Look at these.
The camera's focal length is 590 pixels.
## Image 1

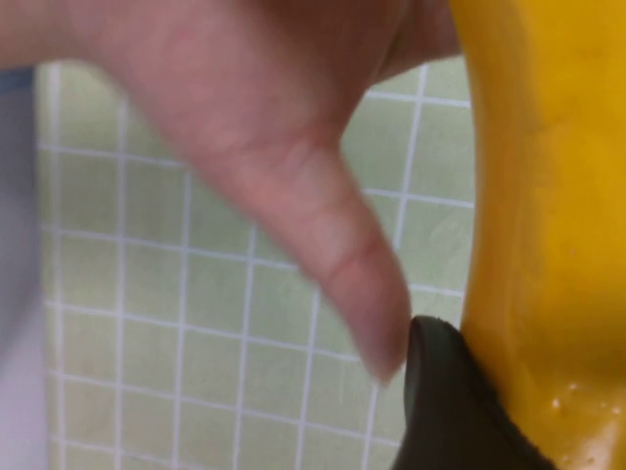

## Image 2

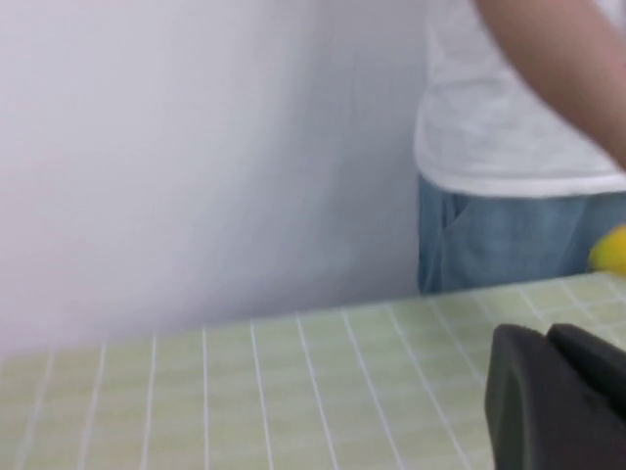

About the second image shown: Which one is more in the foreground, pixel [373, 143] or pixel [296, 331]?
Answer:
pixel [296, 331]
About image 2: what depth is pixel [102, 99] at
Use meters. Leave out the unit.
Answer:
0.681
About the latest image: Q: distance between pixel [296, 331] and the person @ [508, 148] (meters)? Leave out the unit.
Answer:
0.298
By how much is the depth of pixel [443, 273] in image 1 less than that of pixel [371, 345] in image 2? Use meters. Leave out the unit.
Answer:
0.263
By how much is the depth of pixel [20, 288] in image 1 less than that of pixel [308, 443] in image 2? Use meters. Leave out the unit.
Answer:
0.087
